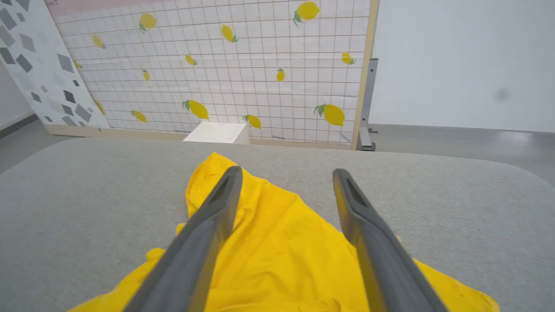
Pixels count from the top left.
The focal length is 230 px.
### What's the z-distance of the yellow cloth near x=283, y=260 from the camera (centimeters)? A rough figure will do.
25cm.

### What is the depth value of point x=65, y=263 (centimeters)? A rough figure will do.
27cm.

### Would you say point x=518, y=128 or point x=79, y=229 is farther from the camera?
Point x=518, y=128.

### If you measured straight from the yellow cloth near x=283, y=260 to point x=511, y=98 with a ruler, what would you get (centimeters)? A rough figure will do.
118cm.

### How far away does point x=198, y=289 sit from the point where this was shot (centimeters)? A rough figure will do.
6cm.

